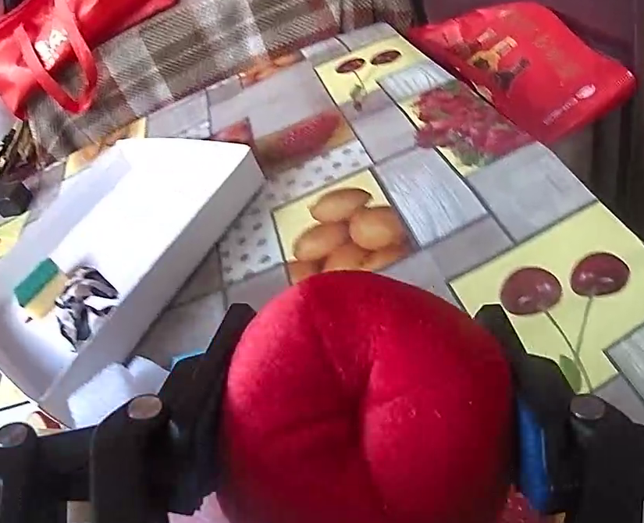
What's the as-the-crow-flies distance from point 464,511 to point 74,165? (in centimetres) 73.8 centimeters.
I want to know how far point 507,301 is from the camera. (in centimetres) 28.1 centimeters.
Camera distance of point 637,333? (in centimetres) 22.7 centimeters.
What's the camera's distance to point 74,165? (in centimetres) 66.4 centimeters.
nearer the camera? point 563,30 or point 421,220 Point 421,220.
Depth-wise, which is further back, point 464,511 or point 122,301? Point 122,301.
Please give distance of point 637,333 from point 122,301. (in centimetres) 34.2 centimeters.
